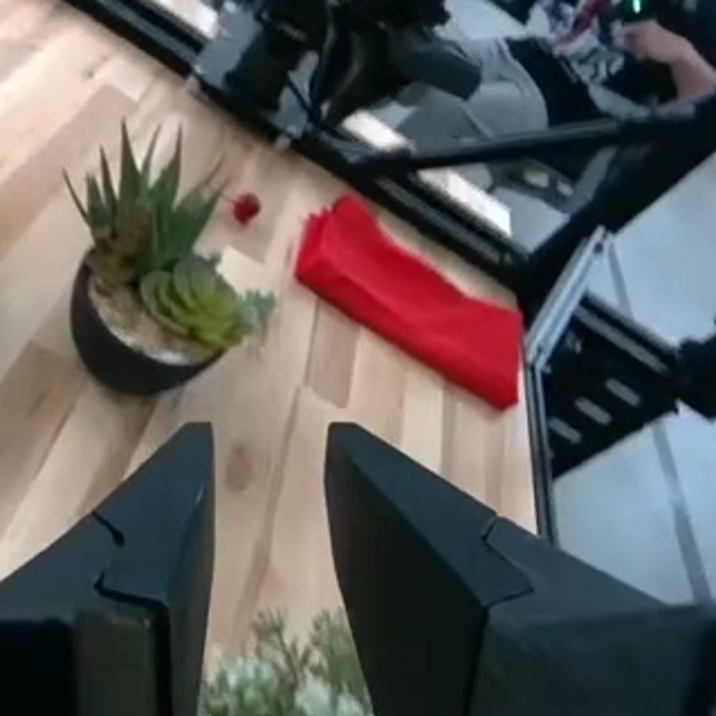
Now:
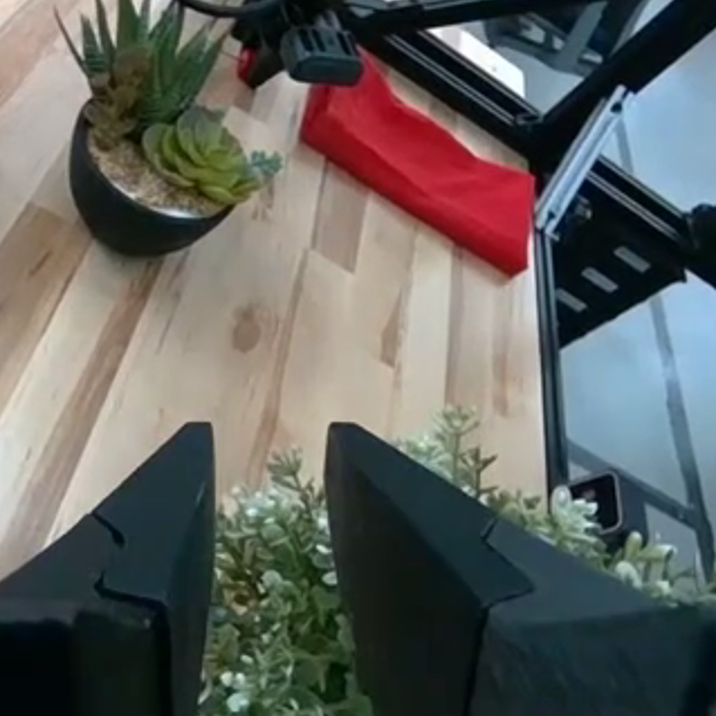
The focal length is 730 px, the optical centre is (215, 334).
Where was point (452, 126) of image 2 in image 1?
[442, 264]
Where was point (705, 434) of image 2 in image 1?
[715, 555]
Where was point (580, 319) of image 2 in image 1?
[576, 450]
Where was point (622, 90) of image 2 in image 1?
[602, 231]
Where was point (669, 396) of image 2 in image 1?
[676, 516]
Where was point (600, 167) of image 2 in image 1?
[587, 303]
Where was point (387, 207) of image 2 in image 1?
[378, 343]
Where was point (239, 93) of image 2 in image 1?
[235, 235]
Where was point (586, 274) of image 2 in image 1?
[580, 406]
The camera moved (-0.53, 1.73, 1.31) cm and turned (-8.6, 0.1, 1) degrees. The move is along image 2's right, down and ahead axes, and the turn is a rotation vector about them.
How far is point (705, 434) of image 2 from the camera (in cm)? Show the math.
Match in image 1: (715, 555)
Lens distortion: small
Without the rotation = (715, 555) rotated by (8.6, -0.1, -1) degrees = (700, 431)
Disparity in x = 700 - 705 = -5 px, too small to triangulate
Depth by eye ≈ 255.2 cm
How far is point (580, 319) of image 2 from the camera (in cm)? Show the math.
Match in image 1: (576, 450)
Lens distortion: small
Without the rotation = (576, 450) rotated by (8.6, -0.1, -1) degrees = (571, 333)
Disparity in y = 333 - 319 = 14 px
Pixels from centre = 333 - 334 = -1 px
Depth = (focal length * move down - pixels from centre * move ahead) / disparity = (730 * 1.73 - (-1) * 1.31) / 14 = (1262.9 - (-1.31)) / 14 = 1264.21 / 14 = 90.3 cm
